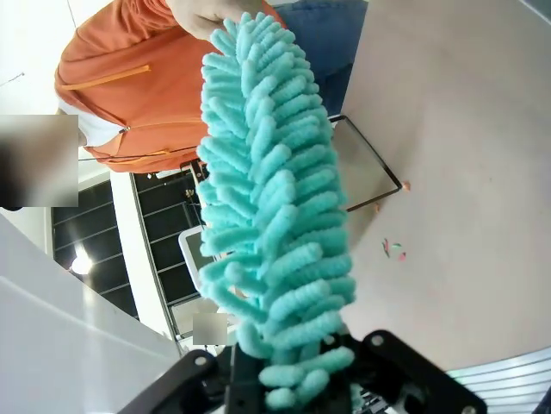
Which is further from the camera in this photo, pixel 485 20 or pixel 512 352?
pixel 512 352

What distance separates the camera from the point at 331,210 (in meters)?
0.113

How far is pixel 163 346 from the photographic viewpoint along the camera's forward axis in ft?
16.098

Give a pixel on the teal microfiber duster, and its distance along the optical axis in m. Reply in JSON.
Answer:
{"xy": [271, 198], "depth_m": 0.109}

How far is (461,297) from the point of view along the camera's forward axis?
0.474 meters

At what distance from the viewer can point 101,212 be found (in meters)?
6.368

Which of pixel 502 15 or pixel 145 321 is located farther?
pixel 145 321

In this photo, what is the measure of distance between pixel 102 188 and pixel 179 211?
2.028m

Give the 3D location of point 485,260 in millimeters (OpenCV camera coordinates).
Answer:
(324, 73, 398)

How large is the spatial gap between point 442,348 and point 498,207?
0.367m

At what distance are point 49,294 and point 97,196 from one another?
5071 millimetres

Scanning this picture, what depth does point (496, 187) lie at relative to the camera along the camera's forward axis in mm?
346

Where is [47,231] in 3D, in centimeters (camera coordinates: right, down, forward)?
(-463.5, 36.7, 507.4)

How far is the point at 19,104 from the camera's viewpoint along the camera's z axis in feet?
10.476

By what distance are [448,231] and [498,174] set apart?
6.01 inches

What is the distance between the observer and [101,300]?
10.360ft

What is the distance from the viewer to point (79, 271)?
4.437 meters
